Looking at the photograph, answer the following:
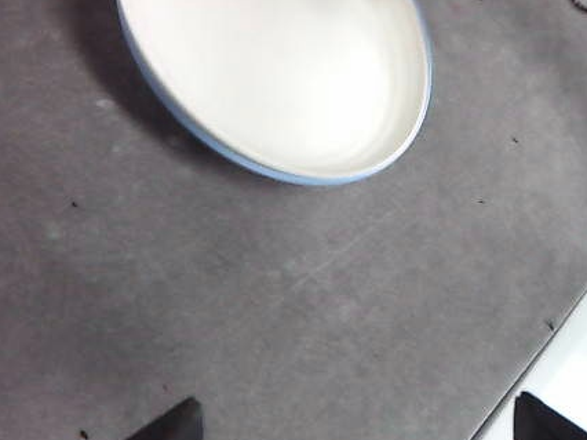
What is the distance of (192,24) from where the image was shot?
0.405 meters

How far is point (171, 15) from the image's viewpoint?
0.402 m

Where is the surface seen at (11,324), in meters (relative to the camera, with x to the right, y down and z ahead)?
(-0.135, 0.051, 0.317)

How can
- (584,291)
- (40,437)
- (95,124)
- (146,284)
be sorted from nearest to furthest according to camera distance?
(40,437)
(146,284)
(95,124)
(584,291)

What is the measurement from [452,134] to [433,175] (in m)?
0.049

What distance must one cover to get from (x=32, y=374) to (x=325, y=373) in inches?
6.07

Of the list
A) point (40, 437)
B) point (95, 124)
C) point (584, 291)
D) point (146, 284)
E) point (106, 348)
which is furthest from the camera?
point (584, 291)

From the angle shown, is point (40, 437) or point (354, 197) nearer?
point (40, 437)

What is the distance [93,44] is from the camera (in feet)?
1.325

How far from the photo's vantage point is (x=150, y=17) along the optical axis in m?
0.393

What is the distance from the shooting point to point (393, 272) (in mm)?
416

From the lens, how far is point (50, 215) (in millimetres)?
348

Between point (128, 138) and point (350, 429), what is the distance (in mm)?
214

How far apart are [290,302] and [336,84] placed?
0.511 feet

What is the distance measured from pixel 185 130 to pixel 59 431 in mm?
187

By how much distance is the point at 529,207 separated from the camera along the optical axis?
1.616ft

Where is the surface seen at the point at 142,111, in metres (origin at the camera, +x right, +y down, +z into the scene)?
(-0.090, -0.065, 0.395)

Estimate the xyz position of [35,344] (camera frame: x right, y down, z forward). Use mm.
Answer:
(-125, 61, 317)

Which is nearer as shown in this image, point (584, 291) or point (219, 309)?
point (219, 309)

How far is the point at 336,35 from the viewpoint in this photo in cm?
44.5

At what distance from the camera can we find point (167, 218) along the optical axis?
14.63 inches

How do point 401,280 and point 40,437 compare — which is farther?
point 401,280

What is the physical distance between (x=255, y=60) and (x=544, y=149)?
27.1 cm
